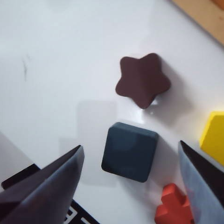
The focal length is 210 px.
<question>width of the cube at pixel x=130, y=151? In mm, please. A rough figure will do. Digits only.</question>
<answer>34</answer>
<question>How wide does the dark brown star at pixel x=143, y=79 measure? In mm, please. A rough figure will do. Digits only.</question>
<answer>32</answer>
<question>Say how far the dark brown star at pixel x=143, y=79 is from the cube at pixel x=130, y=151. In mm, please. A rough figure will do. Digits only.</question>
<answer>48</answer>
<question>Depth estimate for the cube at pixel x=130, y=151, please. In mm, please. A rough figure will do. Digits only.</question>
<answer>140</answer>
